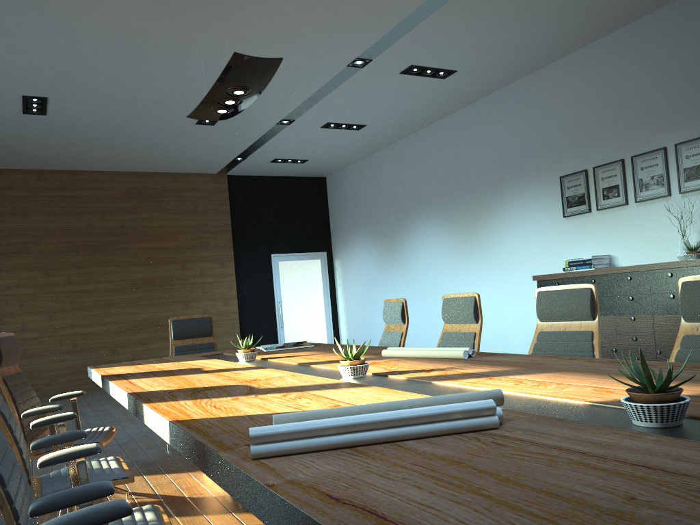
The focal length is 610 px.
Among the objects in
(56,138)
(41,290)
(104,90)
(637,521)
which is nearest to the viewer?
(637,521)

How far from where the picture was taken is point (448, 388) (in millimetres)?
2185

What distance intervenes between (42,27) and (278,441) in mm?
5252

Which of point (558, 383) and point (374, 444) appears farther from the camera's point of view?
point (558, 383)

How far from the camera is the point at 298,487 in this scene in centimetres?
115

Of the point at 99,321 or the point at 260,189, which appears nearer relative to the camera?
the point at 99,321

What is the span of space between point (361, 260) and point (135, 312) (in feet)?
13.7

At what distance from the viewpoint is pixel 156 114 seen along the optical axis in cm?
774

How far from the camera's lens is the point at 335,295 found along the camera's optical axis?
41.0 ft

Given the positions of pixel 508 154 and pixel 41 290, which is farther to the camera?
pixel 41 290

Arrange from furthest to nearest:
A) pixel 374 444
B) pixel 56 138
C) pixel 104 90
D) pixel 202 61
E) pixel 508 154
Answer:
pixel 56 138 > pixel 508 154 > pixel 104 90 > pixel 202 61 > pixel 374 444

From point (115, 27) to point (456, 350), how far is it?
4335 mm

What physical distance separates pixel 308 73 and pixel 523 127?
278 cm

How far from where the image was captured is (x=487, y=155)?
820 centimetres

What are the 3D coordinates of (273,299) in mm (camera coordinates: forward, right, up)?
(11843, -1491, -168)

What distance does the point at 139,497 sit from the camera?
3870 millimetres

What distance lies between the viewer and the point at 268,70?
367 centimetres

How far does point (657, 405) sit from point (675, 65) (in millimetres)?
5604

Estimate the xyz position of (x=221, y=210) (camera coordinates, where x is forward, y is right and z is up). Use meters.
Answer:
(11.35, -2.41, 1.49)

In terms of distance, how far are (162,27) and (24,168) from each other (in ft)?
18.7

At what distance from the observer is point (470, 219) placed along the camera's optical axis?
8585 mm

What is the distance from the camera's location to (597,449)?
123 centimetres

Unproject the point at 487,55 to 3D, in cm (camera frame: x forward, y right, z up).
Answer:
(670, 152, 261)
